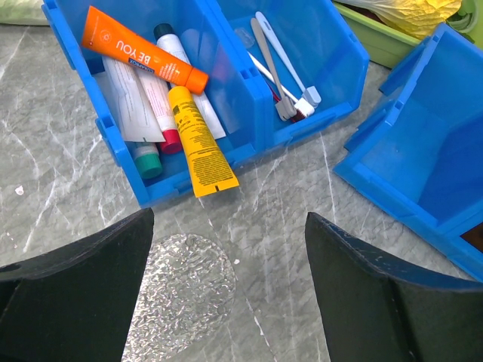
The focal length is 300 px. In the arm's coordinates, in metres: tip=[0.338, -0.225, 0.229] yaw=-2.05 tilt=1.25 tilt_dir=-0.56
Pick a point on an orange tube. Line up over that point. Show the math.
Orange tube: pixel (106, 37)
Spot straight below the gripper: (194, 260)
Error right in the picture ≈ -0.122 m
Error up in the picture ≈ 0.239 m
Picture right, in the arm's axes = (cos(yaw), sin(yaw)) = (cos(-2.05), sin(-2.05)) = (-0.461, -0.887)
Picture up, in the arm's axes = (-sin(yaw), cos(yaw)) = (0.887, -0.461)
Move = error right × picture right + error up × picture up = -0.122 × (-0.461, -0.887) + 0.239 × (0.887, -0.461) = (0.268, -0.002) m
Target = tip + move = (0.338, -0.225) + (0.268, -0.002) = (0.606, -0.227) m
Length of the move = √(0.268² + (-0.002)²) = 0.268 m
Lined up before the move (within 0.02 m)? 0.268 ≥ 0.02, so no
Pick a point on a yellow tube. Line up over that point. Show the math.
Yellow tube: pixel (212, 173)
Spot straight below the gripper: (194, 260)
Error right in the picture ≈ 0.007 m
Error up in the picture ≈ 0.079 m
Picture right, in the arm's axes = (cos(yaw), sin(yaw)) = (cos(-2.05), sin(-2.05)) = (-0.461, -0.887)
Picture up, in the arm's axes = (-sin(yaw), cos(yaw)) = (0.887, -0.461)
Move = error right × picture right + error up × picture up = 0.007 × (-0.461, -0.887) + 0.079 × (0.887, -0.461) = (0.067, -0.043) m
Target = tip + move = (0.338, -0.225) + (0.067, -0.043) = (0.405, -0.268) m
Length of the move = √(0.067² + (-0.043)²) = 0.080 m
Lined up before the move (within 0.02 m)? 0.080 ≥ 0.02, so no
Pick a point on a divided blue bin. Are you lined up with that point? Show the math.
Divided blue bin: pixel (413, 160)
Spot straight below the gripper: (194, 260)
Error right in the picture ≈ 0.324 m
Error up in the picture ≈ 0.159 m
Picture right, in the arm's axes = (cos(yaw), sin(yaw)) = (cos(-2.05), sin(-2.05)) = (-0.461, -0.887)
Picture up, in the arm's axes = (-sin(yaw), cos(yaw)) = (0.887, -0.461)
Move = error right × picture right + error up × picture up = 0.324 × (-0.461, -0.887) + 0.159 × (0.887, -0.461) = (-0.008, -0.361) m
Target = tip + move = (0.338, -0.225) + (-0.008, -0.361) = (0.330, -0.586) m
Length of the move = √((-0.008)² + (-0.361)²) = 0.361 m
Lined up (within 0.02 m)? 0.361 ≥ 0.02, so no
